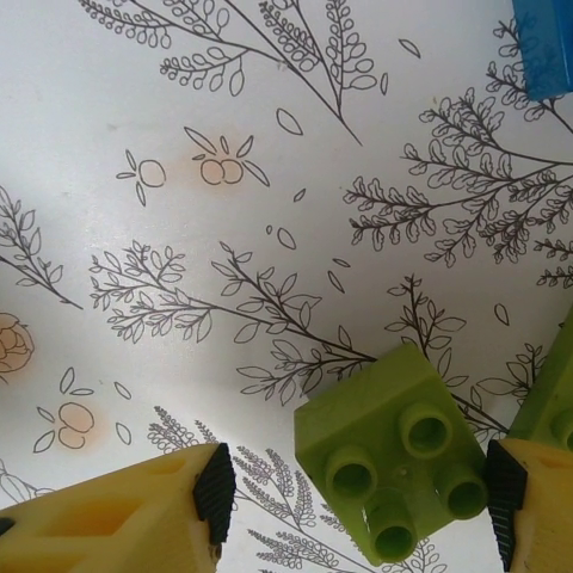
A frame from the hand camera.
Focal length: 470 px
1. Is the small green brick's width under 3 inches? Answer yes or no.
Yes.
